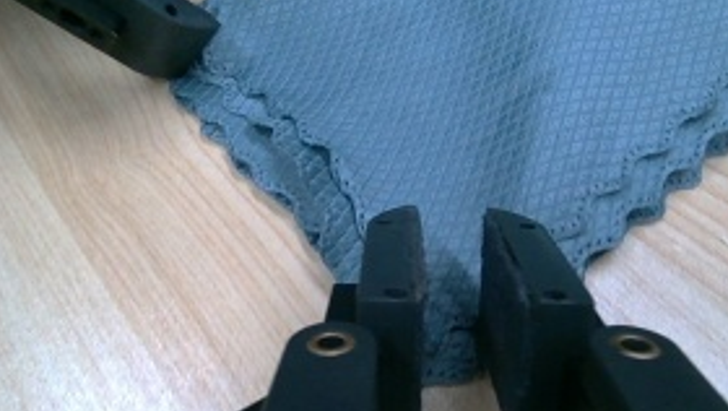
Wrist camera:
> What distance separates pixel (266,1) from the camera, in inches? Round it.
Roughly 6 in
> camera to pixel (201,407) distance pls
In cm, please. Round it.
Roughly 11 cm
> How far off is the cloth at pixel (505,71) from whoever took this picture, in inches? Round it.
Roughly 5 in
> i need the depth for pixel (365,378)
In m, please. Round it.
Roughly 0.06 m
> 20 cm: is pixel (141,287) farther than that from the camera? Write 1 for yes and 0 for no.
0
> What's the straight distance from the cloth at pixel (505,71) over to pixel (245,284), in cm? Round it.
Roughly 7 cm
